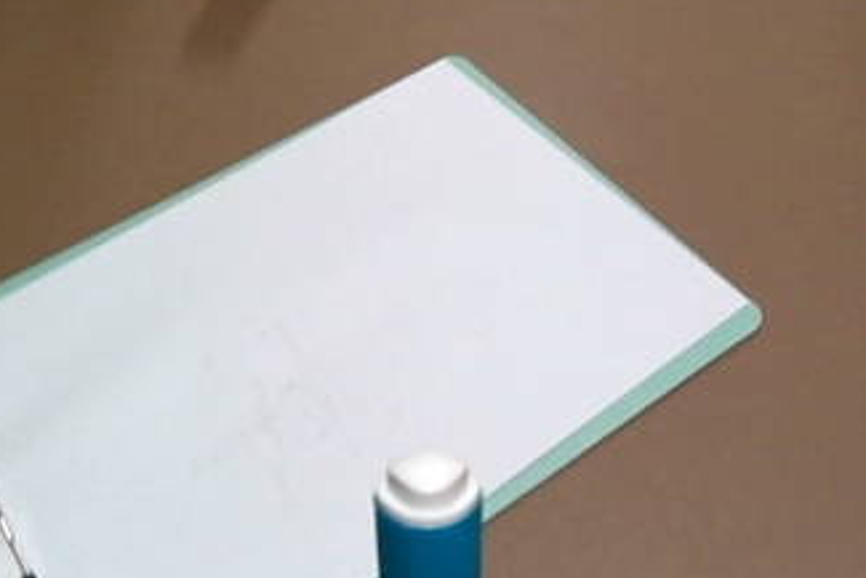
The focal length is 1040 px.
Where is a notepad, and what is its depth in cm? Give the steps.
Location: (190, 395)
Endpoints: (18, 547), (656, 221)
Size in pixels = √((656 - 18)² + (547 - 221)²) = 716 px
Physical size ≈ 28.4 cm
Depth = focal length × physical size / size in pixels = 1040 × 28.4 / 716 = 41.3 cm
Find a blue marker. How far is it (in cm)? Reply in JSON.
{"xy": [427, 499], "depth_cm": 14.2}
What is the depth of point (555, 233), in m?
0.45
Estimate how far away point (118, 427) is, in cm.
40.0
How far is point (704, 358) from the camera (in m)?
0.41
